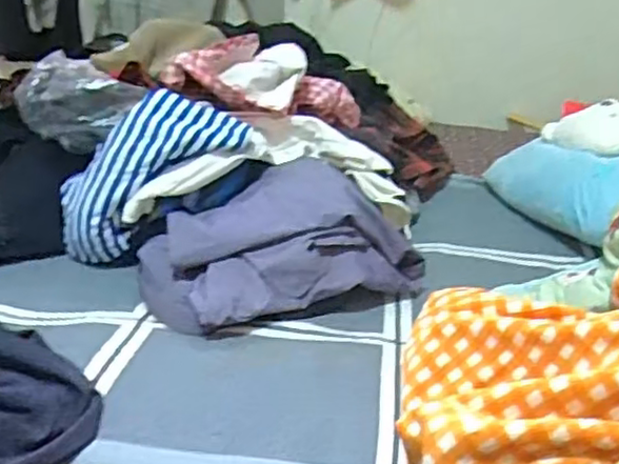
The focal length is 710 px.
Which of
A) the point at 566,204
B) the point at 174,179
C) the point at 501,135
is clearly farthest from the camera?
the point at 501,135

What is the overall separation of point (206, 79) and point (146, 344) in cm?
41.5

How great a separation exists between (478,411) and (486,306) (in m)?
0.151

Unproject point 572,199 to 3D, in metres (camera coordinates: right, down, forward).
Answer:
(0.417, -0.052, 1.118)

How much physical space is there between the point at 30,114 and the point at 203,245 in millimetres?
337

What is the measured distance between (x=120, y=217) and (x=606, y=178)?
2.429ft

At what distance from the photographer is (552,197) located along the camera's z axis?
116.3 centimetres

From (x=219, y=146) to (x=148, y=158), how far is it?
10.0cm

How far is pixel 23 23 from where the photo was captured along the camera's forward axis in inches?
67.36

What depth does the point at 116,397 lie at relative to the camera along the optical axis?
2.466 feet

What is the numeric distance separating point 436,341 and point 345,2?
43.52 inches

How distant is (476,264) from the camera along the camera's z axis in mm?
1169

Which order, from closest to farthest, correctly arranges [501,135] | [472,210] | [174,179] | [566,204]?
[174,179] → [566,204] → [472,210] → [501,135]

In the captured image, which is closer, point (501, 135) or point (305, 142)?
point (305, 142)

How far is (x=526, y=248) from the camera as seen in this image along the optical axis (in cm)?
120.6

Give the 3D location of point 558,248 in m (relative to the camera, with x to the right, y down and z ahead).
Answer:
(0.426, 0.029, 1.203)

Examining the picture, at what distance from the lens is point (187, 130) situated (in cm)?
100.9

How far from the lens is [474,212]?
1305 mm

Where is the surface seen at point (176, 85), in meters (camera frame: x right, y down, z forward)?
(-0.198, -0.218, 1.058)

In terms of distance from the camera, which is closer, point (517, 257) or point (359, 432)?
point (359, 432)

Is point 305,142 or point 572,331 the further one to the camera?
point 305,142

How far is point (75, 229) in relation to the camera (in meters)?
1.054

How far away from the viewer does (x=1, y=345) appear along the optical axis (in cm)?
70.3
